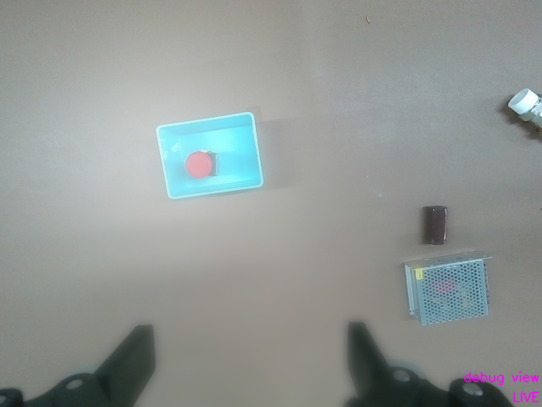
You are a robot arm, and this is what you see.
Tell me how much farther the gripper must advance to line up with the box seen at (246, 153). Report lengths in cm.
39.6
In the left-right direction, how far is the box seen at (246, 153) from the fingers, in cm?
3.5 to the left
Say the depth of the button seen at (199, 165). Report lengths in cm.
47.4
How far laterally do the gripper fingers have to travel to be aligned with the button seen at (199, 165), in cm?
9.7 to the left
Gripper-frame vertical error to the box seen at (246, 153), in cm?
11.8 up
